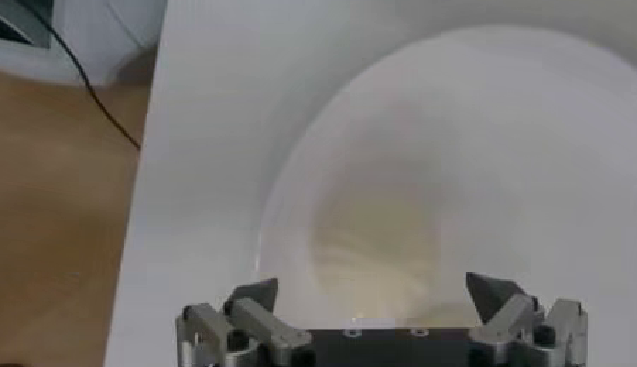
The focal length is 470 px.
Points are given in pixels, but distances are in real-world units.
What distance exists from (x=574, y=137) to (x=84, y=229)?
3.438 feet

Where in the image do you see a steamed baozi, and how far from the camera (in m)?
(376, 239), 0.295 m

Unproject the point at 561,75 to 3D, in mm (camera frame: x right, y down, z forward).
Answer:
(149, -66, 274)

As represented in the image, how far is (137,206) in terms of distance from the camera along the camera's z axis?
0.967 ft

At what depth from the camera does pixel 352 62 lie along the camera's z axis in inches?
11.44

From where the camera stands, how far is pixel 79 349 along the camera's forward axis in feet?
3.617

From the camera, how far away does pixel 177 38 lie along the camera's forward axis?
28.6cm

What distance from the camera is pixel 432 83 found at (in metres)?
0.275

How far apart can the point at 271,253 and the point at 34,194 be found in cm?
98.3

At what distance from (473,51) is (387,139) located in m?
0.072

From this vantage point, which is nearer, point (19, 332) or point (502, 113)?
point (502, 113)

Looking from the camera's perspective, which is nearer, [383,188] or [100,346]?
[383,188]

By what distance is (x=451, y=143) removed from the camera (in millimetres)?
290

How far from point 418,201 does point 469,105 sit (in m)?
0.068

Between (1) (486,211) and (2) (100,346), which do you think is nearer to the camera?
(1) (486,211)

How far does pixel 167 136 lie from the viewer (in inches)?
11.49

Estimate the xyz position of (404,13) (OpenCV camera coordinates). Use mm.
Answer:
(54, -107, 288)

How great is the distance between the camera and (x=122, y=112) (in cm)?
101.5
